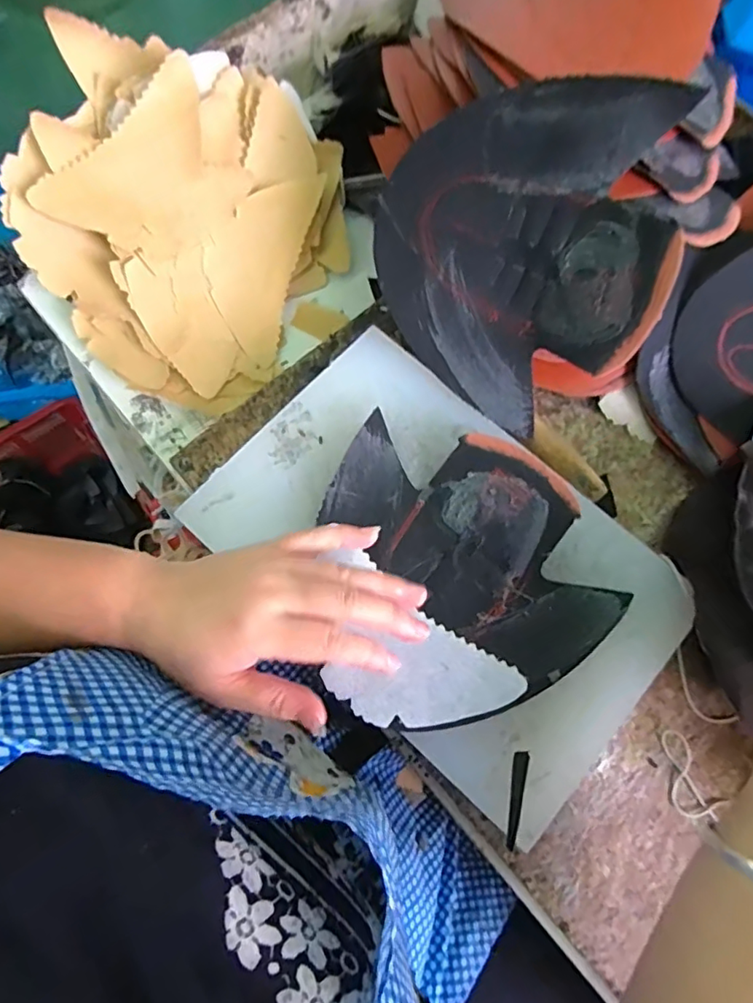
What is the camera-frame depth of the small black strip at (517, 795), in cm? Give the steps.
Edges: (522, 750), (509, 850)
Real span across the line of sight: about 5.9 cm
Span in pixels = sqrt((522 - 509)^2 + (850 - 750)^2) = 101 px
Focal length: about 560 px
Distance = focal length * real span / span in pixels = 560 * 5.9 / 101 = 32.7 cm
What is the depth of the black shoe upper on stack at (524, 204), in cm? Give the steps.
Edges: (671, 80), (496, 425)
Real span across the line of sight: about 24.0 cm
Span in pixels = sqrt((671 - 496)^2 + (425 - 80)^2) = 387 px
Distance = focal length * real span / span in pixels = 560 * 24.0 / 387 = 34.7 cm
